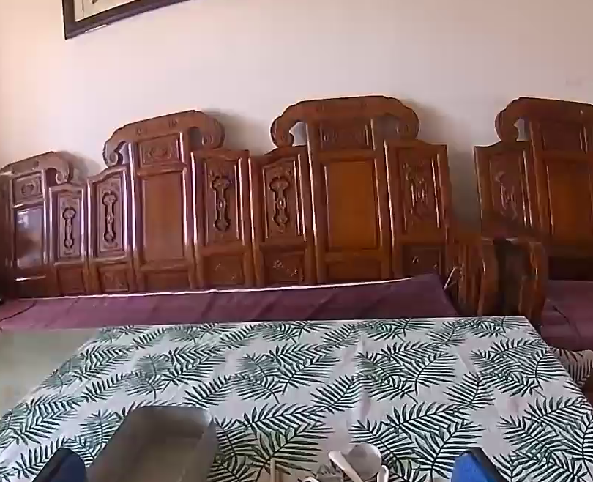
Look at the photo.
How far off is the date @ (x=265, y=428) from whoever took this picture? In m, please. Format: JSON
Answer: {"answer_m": null}
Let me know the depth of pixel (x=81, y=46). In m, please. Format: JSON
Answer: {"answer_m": 1.69}
